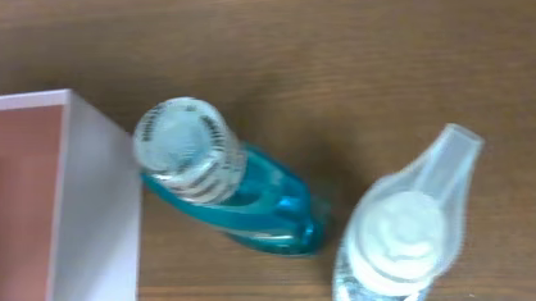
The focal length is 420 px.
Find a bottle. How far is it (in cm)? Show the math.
Position in the image: (400, 247)
Opposite edges: (364, 196), (453, 260)
Apparent size = sqrt((453 - 364)^2 + (260 - 196)^2) = 110 px
True size ≈ 3.6 cm
Depth = focal length * true size / apparent size = 420 * 3.6 / 110 = 13.7 cm
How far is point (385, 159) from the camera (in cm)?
31.6
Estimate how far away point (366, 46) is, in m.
0.35
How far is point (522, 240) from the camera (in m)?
0.29
